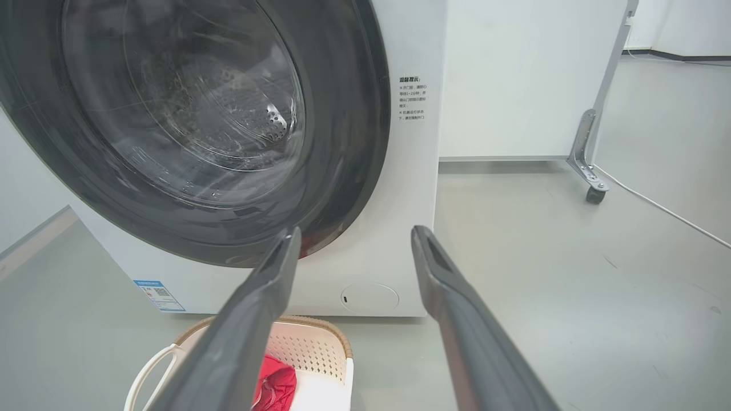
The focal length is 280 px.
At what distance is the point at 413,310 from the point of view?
0.534 meters

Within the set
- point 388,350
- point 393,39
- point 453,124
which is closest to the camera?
point 393,39

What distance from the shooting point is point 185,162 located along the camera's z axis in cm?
39.9

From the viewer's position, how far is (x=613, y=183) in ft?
2.812

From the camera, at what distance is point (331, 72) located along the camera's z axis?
0.936ft

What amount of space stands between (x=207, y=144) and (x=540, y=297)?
2.179 feet

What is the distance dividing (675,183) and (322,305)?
1.109m

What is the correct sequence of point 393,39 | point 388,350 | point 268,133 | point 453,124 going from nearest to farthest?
point 393,39 < point 268,133 < point 388,350 < point 453,124

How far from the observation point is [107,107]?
350 millimetres

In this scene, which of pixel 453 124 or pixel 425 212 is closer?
pixel 425 212

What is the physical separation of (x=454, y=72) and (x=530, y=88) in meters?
0.221

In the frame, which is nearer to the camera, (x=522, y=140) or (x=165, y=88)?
(x=165, y=88)

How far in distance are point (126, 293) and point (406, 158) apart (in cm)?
78.8

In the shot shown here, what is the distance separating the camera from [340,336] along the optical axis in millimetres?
393

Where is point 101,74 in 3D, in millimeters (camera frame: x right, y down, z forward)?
(-325, -188, 328)

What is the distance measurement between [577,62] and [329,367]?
0.959 meters

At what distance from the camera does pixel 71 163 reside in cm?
36.1

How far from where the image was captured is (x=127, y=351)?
558mm

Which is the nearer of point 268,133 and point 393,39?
point 393,39

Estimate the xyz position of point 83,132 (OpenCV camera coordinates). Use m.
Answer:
(-0.371, -0.124, 0.351)

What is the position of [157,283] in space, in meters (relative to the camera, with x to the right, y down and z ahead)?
(-0.399, 0.110, 0.529)

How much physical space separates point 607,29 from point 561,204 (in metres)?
0.458

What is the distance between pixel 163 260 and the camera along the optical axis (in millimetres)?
490
